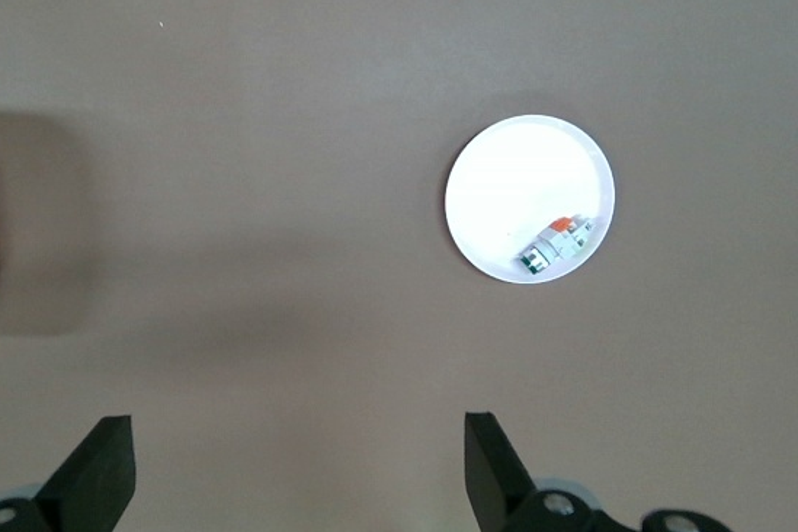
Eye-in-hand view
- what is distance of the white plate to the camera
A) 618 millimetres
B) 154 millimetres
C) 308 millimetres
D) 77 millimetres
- A
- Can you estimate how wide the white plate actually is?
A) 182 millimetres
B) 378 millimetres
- A
